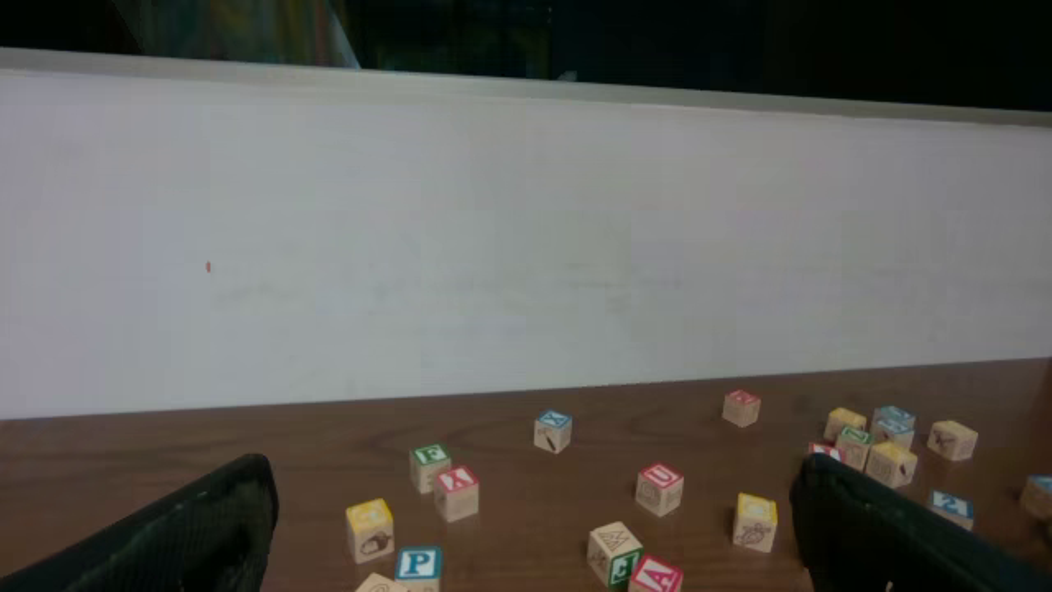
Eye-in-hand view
Question: How wide do my fingers need to spread to hold the cube located at <370, 520>? I need it in mm.
Answer: 32 millimetres

Question: Give the depth of the cube located at <370, 520> relative to the camera. I need it in mm.
Answer: 410 millimetres

